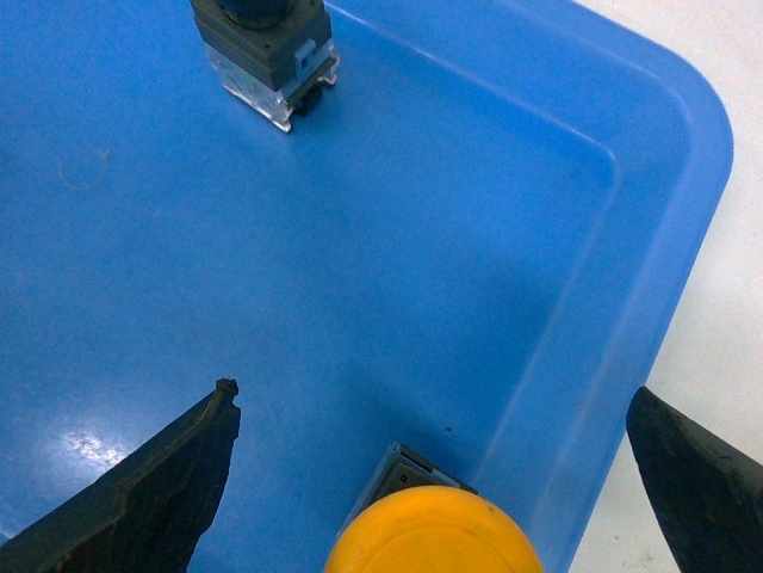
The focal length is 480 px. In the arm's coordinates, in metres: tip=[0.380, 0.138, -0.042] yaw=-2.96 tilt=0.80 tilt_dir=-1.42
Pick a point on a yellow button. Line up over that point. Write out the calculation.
Yellow button: at (430, 530)
Spot straight below the gripper: (412, 420)
Error right in the picture ≈ -0.002 m
Error up in the picture ≈ -0.019 m
Picture right, in the arm's axes = (cos(yaw), sin(yaw)) = (cos(-2.96), sin(-2.96)) = (-0.984, -0.181)
Picture up, in the arm's axes = (-sin(yaw), cos(yaw)) = (0.181, -0.984)
Move = error right * picture right + error up * picture up = -0.002 * (-0.984, -0.181) + (-0.019) * (0.181, -0.984) = (-0.001, 0.019) m
Goal = tip + move = (0.380, 0.138) + (-0.001, 0.019) = (0.379, 0.157) m
Distance to move = sqrt((-0.001)^2 + 0.019^2) = 0.019 m
Already lined up (within 0.02 m)? 0.019 < 0.02, so yes
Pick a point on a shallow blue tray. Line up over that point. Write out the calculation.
Shallow blue tray: at (621, 297)
Spot straight below the gripper: (412, 420)
Error right in the picture ≈ 0.062 m
Error up in the picture ≈ 0.036 m
Picture right, in the arm's axes = (cos(yaw), sin(yaw)) = (cos(-2.96), sin(-2.96)) = (-0.984, -0.181)
Picture up, in the arm's axes = (-sin(yaw), cos(yaw)) = (0.181, -0.984)
Move = error right * picture right + error up * picture up = 0.062 * (-0.984, -0.181) + 0.036 * (0.181, -0.984) = (-0.054, -0.047) m
Goal = tip + move = (0.380, 0.138) + (-0.054, -0.047) = (0.326, 0.091) m
Distance to move = sqrt((-0.054)^2 + (-0.047)^2) = 0.072 m
Already lined up (within 0.02 m)? 0.072 >= 0.02, so no
